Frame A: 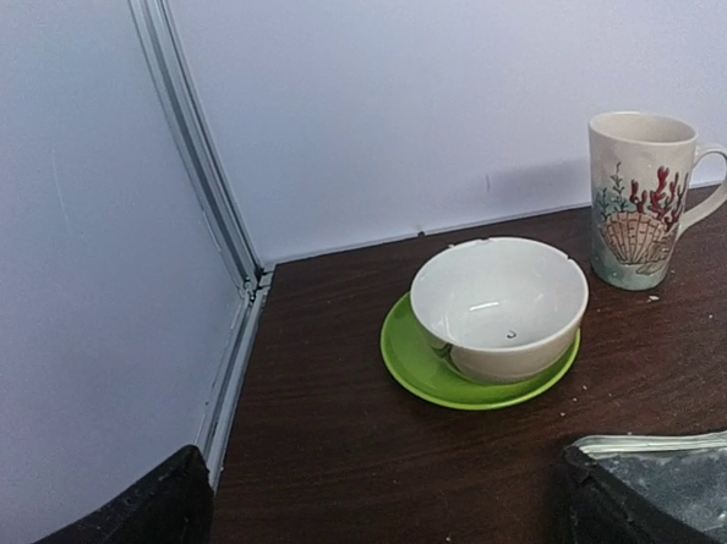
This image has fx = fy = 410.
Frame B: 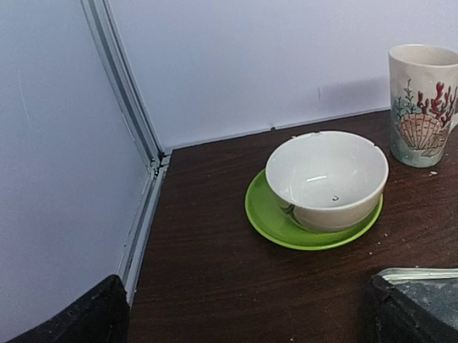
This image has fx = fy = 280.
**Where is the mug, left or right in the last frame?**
right

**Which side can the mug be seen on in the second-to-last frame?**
right

